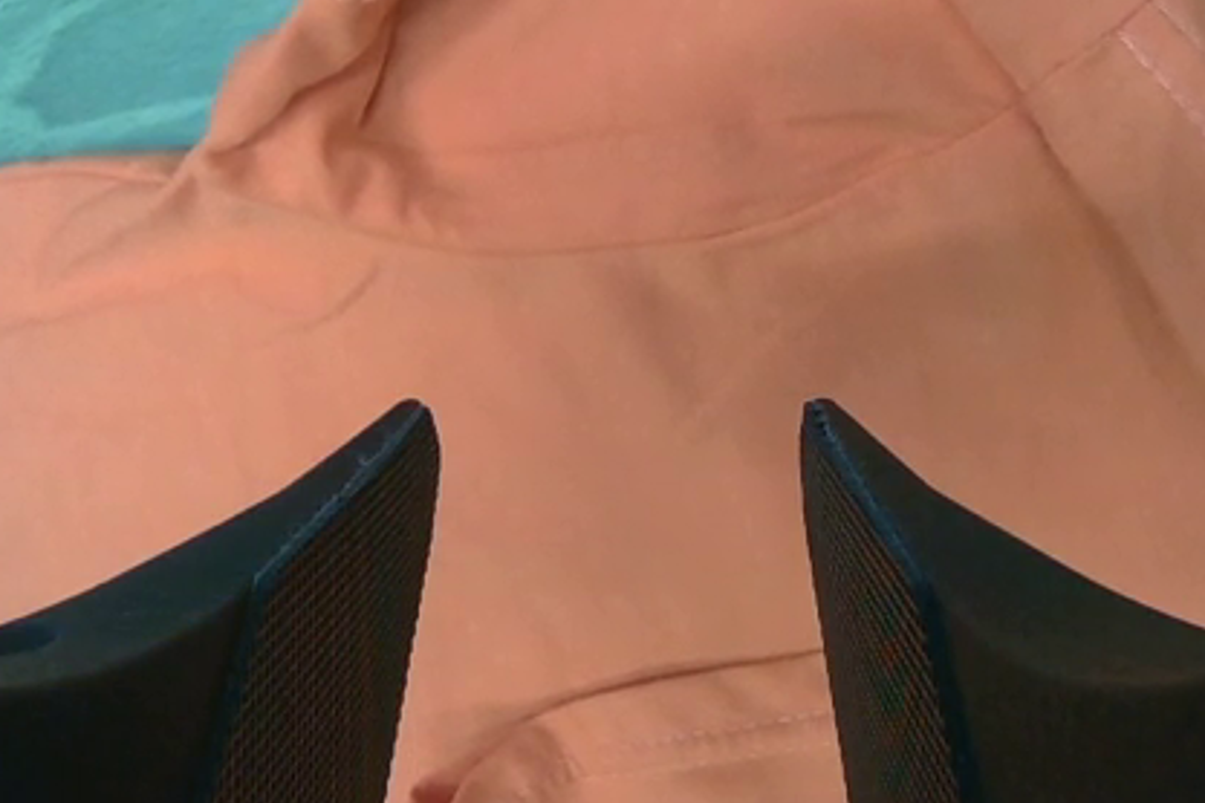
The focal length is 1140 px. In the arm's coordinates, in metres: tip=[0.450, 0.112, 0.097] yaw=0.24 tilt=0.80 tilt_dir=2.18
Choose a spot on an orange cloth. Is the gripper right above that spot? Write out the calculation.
Orange cloth: at (755, 90)
Going straight down, the gripper lands at: (769, 326)
Offset right in the picture ≈ -0.002 m
Offset up in the picture ≈ 0.045 m
Picture right, in the arm's axes = (cos(yaw), sin(yaw)) = (cos(0.24), sin(0.24)) = (0.971, 0.238)
Picture up, in the arm's axes = (-sin(yaw), cos(yaw)) = (-0.238, 0.971)
Move = offset right * picture right + offset up * picture up = -0.002 * (0.971, 0.238) + 0.045 * (-0.238, 0.971) = (-0.013, 0.043) m
Goal = tip + move = (0.450, 0.112) + (-0.013, 0.043) = (0.437, 0.155) m
Distance to move = sqrt((-0.013)^2 + 0.043^2) = 0.045 m
Lined up (within 0.02 m)? 0.045 >= 0.02, so no
